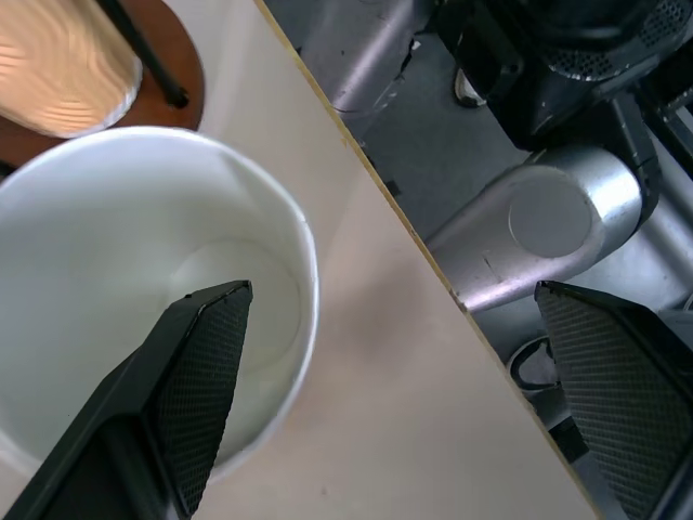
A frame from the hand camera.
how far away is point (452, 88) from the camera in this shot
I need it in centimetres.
98.2

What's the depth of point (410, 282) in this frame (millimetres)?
166

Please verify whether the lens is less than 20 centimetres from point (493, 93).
No.

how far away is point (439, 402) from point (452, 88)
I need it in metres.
0.959

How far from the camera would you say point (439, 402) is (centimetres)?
16.0

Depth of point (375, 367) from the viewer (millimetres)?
162

